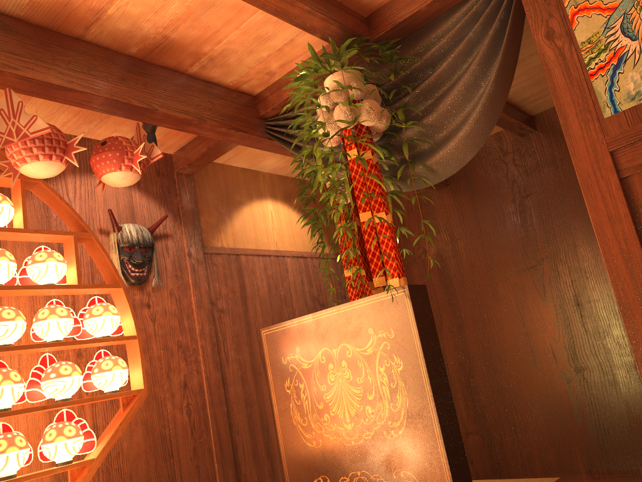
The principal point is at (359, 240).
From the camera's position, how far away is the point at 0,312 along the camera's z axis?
1.96m

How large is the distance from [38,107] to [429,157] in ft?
6.35

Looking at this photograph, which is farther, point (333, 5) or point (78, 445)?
point (333, 5)

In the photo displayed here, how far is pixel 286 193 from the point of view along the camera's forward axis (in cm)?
424

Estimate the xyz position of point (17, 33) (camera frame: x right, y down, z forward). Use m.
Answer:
(-1.31, -0.79, 2.12)

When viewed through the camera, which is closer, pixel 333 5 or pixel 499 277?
pixel 333 5

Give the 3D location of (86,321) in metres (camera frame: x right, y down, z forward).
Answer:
(-1.10, 0.32, 2.22)

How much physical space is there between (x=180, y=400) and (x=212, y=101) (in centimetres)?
163

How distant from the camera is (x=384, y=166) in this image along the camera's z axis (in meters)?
2.52

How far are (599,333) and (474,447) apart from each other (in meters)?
1.33

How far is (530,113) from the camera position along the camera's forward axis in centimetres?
411

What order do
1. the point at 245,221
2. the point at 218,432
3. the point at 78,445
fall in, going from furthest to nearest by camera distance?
1. the point at 245,221
2. the point at 218,432
3. the point at 78,445

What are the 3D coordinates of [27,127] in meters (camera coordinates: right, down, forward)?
(-1.16, -0.39, 1.93)

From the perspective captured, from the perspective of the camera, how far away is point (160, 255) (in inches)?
128

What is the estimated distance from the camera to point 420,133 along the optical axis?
243 centimetres

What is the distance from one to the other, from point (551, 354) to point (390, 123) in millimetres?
2350

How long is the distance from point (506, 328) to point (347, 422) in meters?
2.29

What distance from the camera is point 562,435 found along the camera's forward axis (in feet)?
12.8

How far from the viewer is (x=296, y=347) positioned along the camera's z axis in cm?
240

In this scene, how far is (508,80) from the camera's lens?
87.7 inches

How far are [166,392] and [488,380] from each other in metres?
2.41

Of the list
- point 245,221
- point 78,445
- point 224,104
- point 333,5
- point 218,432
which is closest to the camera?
point 78,445

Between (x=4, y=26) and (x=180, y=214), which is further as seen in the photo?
(x=180, y=214)
